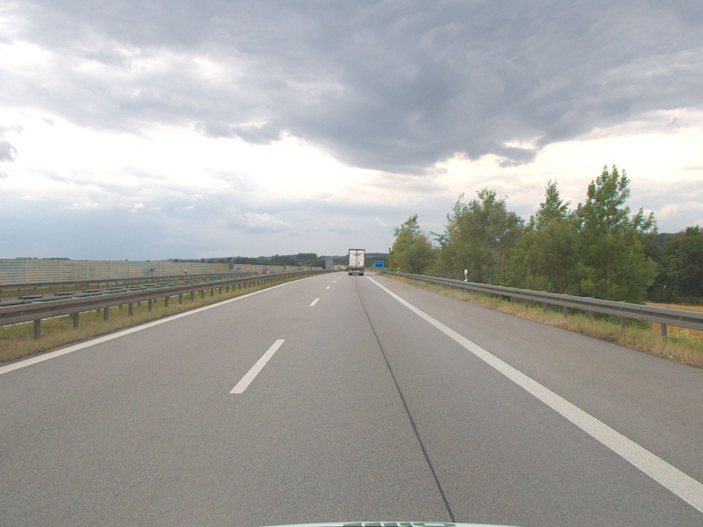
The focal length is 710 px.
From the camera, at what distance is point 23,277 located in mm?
47135

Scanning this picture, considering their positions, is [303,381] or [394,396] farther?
[303,381]

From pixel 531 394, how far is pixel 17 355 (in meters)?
8.09

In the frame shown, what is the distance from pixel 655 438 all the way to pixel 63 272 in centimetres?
5257

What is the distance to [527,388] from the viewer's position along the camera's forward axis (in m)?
8.95

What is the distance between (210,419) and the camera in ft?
23.2

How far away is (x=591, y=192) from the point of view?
109ft

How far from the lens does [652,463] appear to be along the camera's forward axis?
18.2ft

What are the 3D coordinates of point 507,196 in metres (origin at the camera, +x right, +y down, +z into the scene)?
(10.30, -4.22, 46.70)

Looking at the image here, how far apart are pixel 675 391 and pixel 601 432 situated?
8.88 ft

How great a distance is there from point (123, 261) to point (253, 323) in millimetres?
51084

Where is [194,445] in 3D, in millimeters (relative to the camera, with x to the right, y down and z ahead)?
(-1316, 1454, 5966)

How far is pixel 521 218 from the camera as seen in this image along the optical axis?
47.9 m

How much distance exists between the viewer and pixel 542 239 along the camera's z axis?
37.3m

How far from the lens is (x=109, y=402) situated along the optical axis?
7835 mm

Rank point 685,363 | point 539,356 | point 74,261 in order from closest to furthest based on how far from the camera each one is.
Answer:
point 685,363 < point 539,356 < point 74,261

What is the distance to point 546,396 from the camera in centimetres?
830

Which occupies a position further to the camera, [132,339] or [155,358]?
[132,339]

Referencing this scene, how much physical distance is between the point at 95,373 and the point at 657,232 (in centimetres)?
2995

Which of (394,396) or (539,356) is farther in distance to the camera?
(539,356)

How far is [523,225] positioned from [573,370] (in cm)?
3795

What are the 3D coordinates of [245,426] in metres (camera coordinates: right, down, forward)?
(-1.00, 1.47, 6.73)

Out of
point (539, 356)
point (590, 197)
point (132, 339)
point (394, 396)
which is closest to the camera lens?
point (394, 396)
